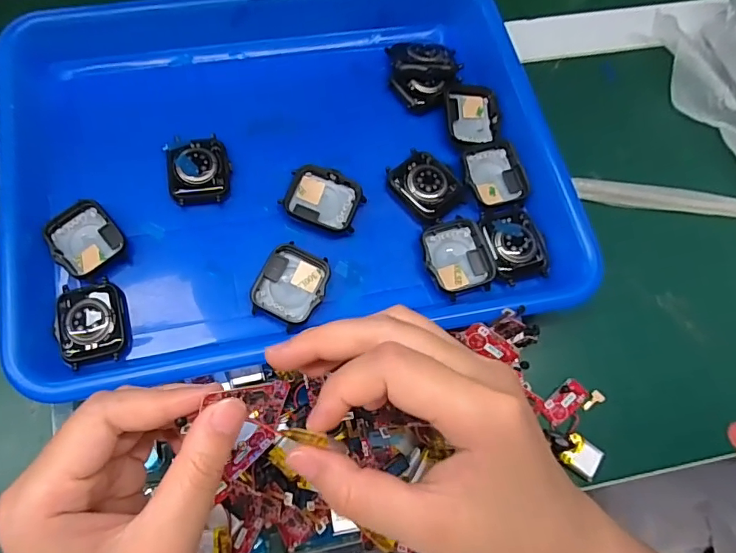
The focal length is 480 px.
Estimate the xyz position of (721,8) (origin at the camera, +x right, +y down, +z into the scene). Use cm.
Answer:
(25.6, -19.8, 41.3)

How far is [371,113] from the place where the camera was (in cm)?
33.5

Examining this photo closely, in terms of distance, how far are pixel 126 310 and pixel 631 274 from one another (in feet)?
1.05

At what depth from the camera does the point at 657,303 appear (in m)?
0.35

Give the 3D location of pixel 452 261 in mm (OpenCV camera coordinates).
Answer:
(48, -8, 305)

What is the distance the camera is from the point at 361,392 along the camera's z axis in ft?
0.55

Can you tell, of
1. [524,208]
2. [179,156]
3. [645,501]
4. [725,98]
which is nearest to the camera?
[179,156]

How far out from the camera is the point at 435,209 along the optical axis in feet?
1.00

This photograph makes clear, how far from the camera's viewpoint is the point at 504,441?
0.545 feet

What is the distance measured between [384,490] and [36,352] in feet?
0.61

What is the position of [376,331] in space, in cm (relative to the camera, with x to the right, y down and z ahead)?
(0.2, 2.2, 18.8)

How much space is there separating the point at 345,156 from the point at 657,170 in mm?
268

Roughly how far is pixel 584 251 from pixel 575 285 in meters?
0.02

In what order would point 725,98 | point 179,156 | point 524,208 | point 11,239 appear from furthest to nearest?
1. point 725,98
2. point 524,208
3. point 179,156
4. point 11,239

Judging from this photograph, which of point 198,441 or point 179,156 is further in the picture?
point 179,156

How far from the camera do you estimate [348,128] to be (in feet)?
1.08

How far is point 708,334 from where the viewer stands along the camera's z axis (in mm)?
340

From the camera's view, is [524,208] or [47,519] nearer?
[47,519]

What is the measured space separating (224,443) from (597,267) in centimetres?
23.2

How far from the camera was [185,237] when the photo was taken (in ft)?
0.91

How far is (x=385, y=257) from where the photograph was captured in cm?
29.9

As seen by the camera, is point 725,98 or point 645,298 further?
point 725,98

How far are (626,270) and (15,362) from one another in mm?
370
